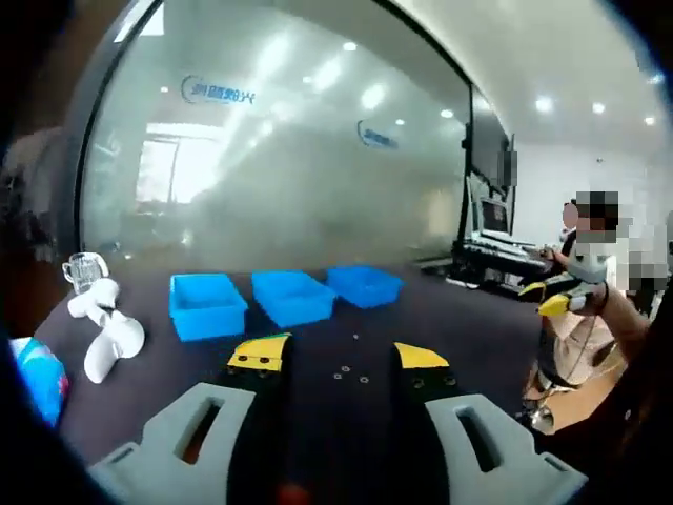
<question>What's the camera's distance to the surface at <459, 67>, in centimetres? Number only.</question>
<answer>128.1</answer>
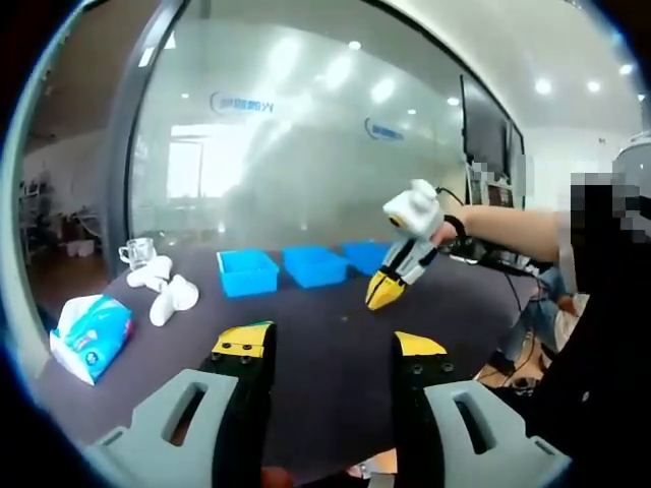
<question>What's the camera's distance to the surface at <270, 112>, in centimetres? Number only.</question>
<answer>66.6</answer>
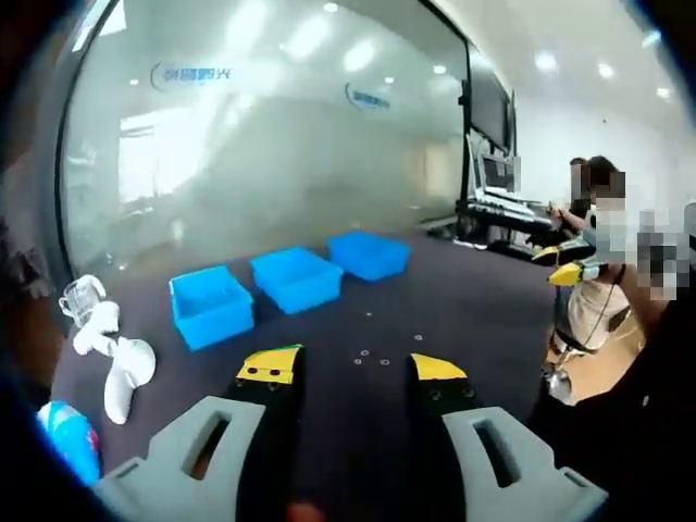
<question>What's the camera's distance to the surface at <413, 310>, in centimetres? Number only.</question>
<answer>36.3</answer>
